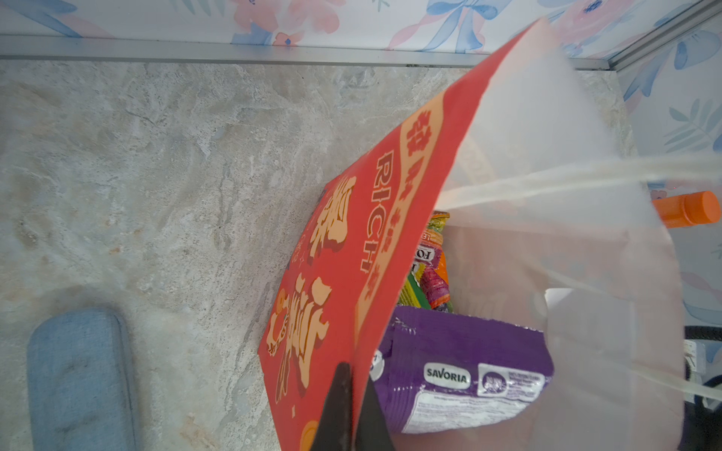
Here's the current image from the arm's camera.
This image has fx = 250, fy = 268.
[INFO] point [232, 353] camera depth: 28.3 cm.
[INFO] lens-to-point [69, 369] distance: 21.4 cm.
[INFO] farther object (point [72, 24] | the paper bag seen at [352, 254]): Point [72, 24].
[INFO] range delta point [227, 62] minus point [249, 390]: 4.4 cm.
[INFO] nearer item, point [406, 399] vs point [361, 367]: Point [361, 367].
[INFO] straight-line distance point [72, 24] to the paper bag seen at [352, 254]: 41.5 cm.
